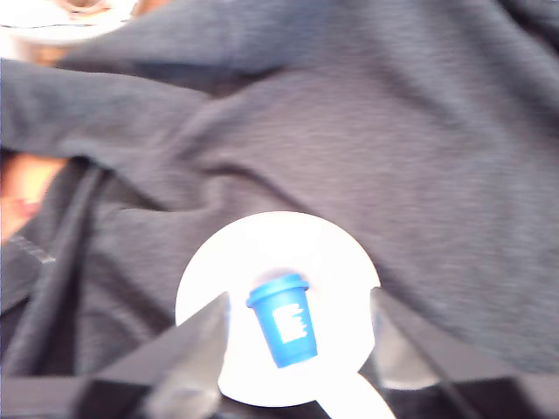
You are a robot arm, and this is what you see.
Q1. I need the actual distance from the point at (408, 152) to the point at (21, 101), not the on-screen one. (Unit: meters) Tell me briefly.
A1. Estimated: 0.321 m.

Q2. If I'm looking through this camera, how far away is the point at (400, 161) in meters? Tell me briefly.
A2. Approximately 0.280 m.

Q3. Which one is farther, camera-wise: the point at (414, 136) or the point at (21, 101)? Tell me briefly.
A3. Looks like the point at (21, 101).

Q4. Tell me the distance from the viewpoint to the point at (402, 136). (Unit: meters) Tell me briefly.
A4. About 0.287 m.

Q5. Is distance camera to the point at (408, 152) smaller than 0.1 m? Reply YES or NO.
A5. NO

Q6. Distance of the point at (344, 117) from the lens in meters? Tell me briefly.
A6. 0.297 m from the camera.

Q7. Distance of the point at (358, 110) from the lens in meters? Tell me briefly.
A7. Around 0.297 m.

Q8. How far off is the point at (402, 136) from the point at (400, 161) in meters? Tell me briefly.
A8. About 0.021 m, straight-line.

